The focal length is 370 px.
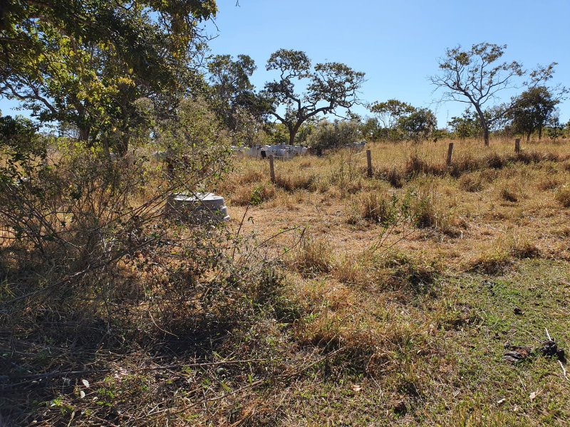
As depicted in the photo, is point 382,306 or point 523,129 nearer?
point 382,306

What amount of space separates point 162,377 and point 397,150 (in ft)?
40.5

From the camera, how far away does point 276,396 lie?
237cm

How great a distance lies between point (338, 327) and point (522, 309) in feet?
6.03

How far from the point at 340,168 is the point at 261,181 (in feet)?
7.71

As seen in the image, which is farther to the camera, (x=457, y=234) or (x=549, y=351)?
(x=457, y=234)

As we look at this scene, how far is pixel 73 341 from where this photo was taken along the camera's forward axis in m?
2.67

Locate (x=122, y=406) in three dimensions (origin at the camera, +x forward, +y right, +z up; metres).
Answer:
(2.13, -0.94, -1.12)

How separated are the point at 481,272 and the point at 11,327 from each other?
4470mm

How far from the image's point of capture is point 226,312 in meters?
3.08

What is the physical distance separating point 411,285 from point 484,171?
767cm

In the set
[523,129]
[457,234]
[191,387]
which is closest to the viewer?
[191,387]

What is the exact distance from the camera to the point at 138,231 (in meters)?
3.26

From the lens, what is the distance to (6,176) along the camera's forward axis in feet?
10.6

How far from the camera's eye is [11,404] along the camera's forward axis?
6.67ft

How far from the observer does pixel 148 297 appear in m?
3.07

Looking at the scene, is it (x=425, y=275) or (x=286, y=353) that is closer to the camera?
(x=286, y=353)

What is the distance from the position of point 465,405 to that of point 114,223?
2990mm

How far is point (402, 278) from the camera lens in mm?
4031

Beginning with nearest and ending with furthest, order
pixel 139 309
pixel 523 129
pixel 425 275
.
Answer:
pixel 139 309
pixel 425 275
pixel 523 129

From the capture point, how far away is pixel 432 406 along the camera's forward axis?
2314 millimetres

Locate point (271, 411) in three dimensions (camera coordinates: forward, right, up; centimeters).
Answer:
(224, -8, -120)

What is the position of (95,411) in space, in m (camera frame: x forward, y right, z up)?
(2.09, -1.07, -1.12)
